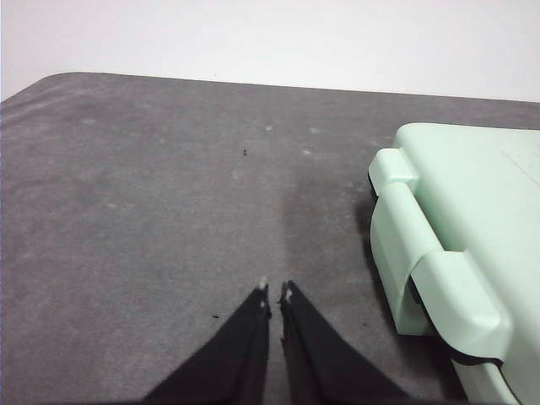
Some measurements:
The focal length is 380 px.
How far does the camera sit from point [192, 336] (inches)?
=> Approximately 9.4 in
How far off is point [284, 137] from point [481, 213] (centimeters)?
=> Approximately 31.5 cm
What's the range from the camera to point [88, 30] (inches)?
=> Approximately 24.6 in
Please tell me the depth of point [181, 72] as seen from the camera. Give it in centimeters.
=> Approximately 66.4 cm
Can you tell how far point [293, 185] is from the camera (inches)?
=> Approximately 15.8 in
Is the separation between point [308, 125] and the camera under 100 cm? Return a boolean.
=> True
